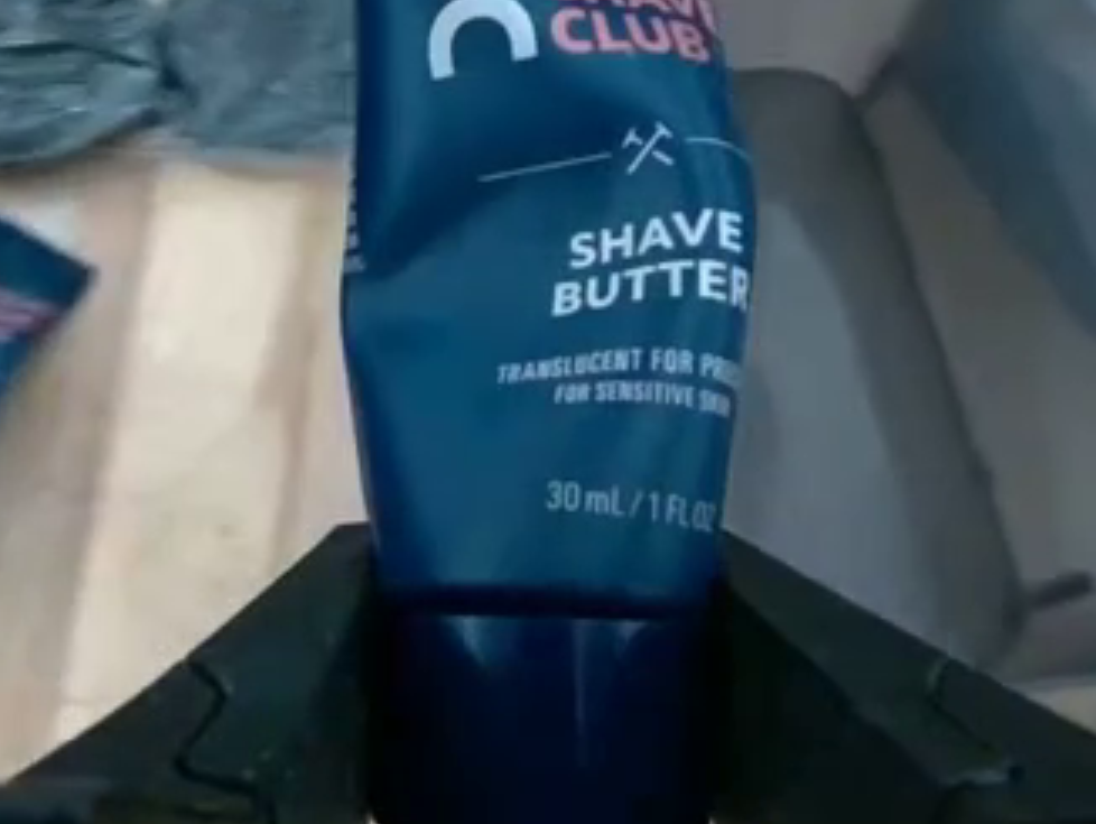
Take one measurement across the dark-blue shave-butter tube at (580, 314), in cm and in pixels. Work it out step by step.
True size ≈ 3.4 cm
Edge pixels: (341, 317), (748, 312)
Apparent size = √((748 − 341)² + (317 − 312)²) = 407 px
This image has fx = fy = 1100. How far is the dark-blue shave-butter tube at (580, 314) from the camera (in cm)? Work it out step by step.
Depth = focal length × true size ÷ apparent size = 1100 × 3.4 ÷ 407 = 9.2 cm
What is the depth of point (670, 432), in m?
0.087
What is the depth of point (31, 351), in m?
0.266
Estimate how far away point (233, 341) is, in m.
0.276
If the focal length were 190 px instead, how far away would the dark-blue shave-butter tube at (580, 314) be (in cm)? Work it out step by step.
Depth = focal length × true size ÷ apparent size = 190 × 3.4 ÷ 407 = 1.6 cm
